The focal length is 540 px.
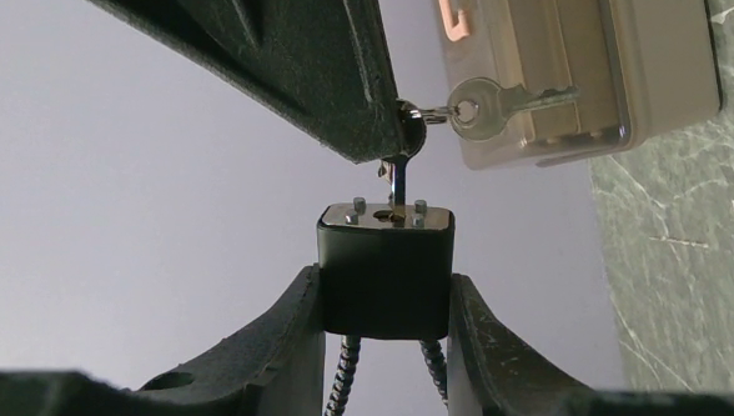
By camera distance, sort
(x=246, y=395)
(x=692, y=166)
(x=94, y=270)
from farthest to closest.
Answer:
1. (x=94, y=270)
2. (x=692, y=166)
3. (x=246, y=395)

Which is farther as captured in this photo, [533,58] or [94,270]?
[94,270]

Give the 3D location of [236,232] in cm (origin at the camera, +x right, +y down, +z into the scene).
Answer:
(-16.4, 3.2, 70.4)

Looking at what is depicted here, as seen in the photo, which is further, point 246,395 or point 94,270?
point 94,270

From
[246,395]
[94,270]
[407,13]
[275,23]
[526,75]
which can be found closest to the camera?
[246,395]

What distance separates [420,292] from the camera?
0.131 m

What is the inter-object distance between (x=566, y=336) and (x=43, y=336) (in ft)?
2.251

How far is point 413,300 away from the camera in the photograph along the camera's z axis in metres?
0.132

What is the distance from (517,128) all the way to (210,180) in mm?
398

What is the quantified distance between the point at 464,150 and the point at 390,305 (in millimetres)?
513

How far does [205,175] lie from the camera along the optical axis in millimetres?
697

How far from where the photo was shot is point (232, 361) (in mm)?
85

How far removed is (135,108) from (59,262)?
0.206m

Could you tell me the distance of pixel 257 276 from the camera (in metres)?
0.709

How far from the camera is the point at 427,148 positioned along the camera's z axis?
0.740 meters

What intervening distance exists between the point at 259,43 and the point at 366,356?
26.20 inches

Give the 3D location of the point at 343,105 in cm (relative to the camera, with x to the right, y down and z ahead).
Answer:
(-0.5, -2.2, 11.6)

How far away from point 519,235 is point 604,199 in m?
0.129

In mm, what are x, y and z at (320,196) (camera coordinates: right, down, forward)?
(-60, -15, 719)

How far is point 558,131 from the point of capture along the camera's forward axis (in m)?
0.477

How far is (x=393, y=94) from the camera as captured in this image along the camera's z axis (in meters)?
0.118

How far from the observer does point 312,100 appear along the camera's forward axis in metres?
0.117

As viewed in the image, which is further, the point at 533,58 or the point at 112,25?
the point at 112,25
